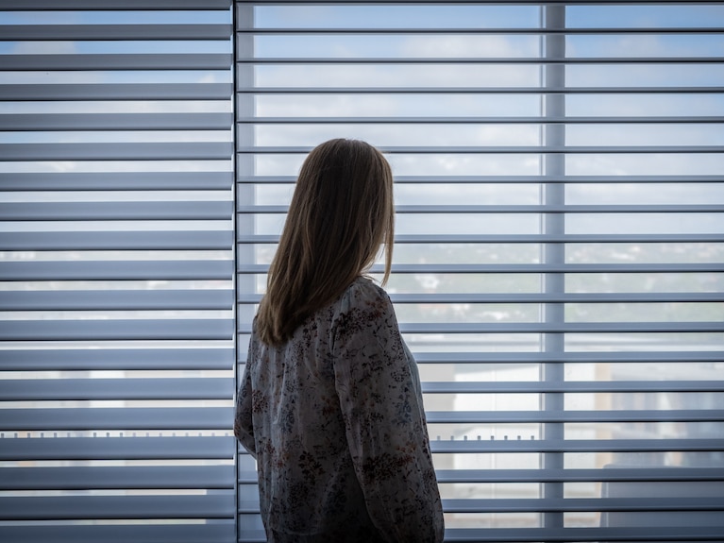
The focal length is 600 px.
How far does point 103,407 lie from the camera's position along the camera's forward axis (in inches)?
76.5

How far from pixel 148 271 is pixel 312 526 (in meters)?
1.00

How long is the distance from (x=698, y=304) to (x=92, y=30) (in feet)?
7.14

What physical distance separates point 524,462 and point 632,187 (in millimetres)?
976

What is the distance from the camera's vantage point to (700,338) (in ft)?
6.34

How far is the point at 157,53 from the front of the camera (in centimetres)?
197

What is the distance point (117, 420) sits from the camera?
193cm

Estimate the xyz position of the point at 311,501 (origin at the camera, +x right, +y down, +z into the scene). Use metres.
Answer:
(-0.11, 0.53, 1.37)

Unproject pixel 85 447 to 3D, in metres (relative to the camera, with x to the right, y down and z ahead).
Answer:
(-0.89, 0.56, 1.93)

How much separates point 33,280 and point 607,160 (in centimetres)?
191

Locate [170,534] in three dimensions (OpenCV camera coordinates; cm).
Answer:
(-62, 85, 194)

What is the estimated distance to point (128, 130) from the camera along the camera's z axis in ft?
6.34

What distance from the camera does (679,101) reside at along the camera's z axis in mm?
1954

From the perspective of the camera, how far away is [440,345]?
192 cm

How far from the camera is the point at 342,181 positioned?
1.37m

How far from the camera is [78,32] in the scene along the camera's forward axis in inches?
76.8

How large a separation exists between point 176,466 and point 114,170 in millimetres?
992

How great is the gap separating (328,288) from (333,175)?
263 millimetres
